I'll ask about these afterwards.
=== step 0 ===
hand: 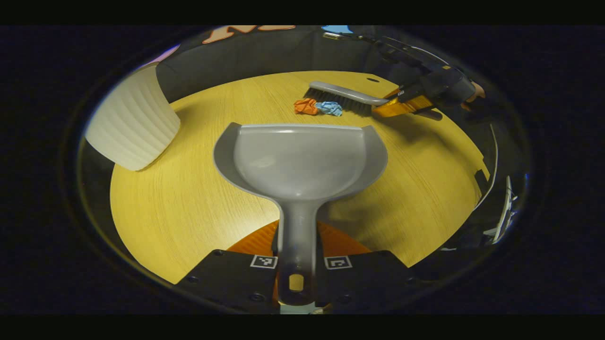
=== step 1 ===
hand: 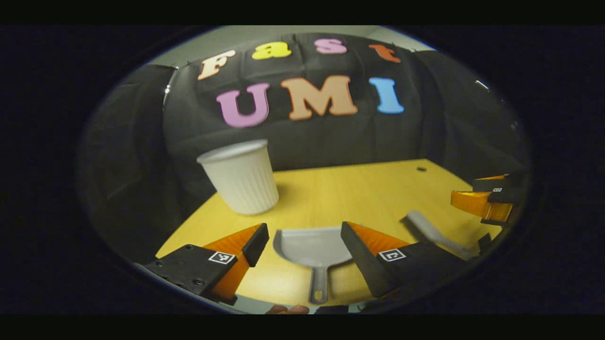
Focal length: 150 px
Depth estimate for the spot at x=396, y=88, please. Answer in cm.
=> About 42.9 cm.
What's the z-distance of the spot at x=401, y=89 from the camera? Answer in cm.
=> About 42.1 cm.
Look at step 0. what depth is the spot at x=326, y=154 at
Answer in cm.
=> About 19.6 cm.
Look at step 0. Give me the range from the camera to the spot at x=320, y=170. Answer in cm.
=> About 18.6 cm.
